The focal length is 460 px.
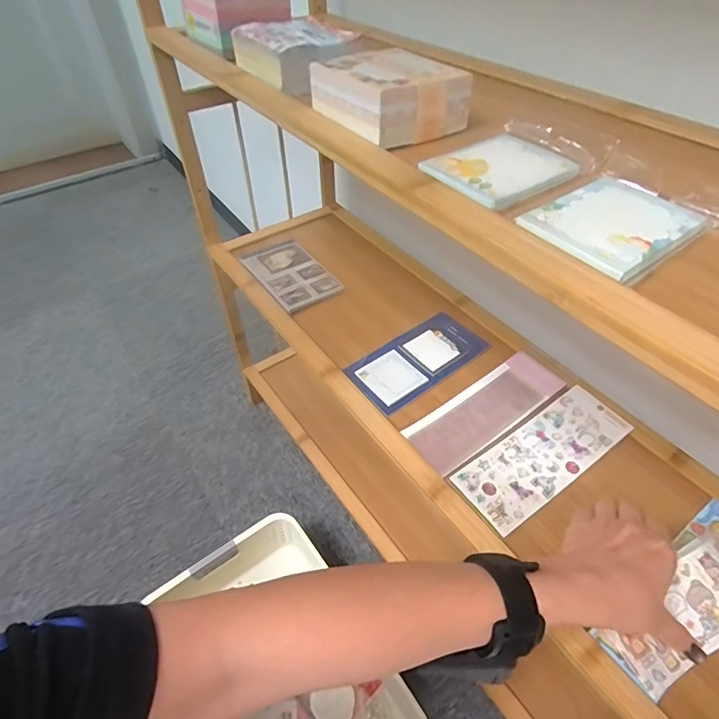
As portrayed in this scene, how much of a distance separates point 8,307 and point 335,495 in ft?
3.116

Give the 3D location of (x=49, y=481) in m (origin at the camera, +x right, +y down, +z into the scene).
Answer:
(-0.566, 0.223, 0.844)

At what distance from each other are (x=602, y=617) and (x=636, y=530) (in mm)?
94

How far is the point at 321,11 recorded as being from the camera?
589mm

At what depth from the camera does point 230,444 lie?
0.899 metres

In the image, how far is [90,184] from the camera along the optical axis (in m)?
1.569

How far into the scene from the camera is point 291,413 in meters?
0.847

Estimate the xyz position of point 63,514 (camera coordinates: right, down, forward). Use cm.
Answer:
(-51.1, 26.8, 79.8)

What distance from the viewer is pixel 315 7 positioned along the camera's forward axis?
581 mm

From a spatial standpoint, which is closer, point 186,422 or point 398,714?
point 398,714

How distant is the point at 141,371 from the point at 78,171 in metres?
0.881

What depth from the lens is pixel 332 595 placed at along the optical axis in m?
0.253

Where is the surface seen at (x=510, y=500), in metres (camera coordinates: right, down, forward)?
(0.139, 0.130, 0.428)

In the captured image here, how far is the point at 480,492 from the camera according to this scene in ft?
1.419

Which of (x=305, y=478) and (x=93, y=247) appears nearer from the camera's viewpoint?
(x=305, y=478)

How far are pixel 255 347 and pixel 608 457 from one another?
789mm

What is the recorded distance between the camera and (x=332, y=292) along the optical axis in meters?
0.618

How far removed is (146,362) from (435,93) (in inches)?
36.40

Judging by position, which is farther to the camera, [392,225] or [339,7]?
[392,225]

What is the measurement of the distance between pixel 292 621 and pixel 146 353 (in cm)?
93.9

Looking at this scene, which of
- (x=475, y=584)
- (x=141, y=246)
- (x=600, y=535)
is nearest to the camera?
(x=475, y=584)

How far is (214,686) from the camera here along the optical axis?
0.224 metres

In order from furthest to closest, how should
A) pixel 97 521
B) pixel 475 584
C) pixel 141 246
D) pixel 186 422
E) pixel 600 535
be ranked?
pixel 141 246 > pixel 186 422 > pixel 97 521 > pixel 600 535 > pixel 475 584
